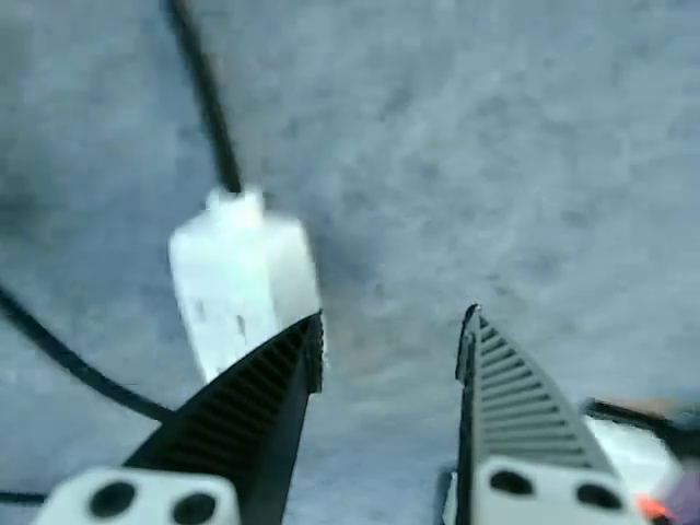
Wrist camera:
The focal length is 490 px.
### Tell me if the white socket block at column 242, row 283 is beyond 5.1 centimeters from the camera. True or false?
True.

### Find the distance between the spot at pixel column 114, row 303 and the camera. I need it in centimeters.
Approximately 14.7 centimeters.

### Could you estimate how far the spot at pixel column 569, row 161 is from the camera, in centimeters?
Approximately 13.5 centimeters.

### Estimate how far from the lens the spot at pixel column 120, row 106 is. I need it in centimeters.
Approximately 11.7 centimeters.

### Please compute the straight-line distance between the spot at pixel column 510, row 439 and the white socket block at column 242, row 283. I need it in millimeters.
Approximately 73 millimeters.

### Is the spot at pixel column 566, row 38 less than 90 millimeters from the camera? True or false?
False.

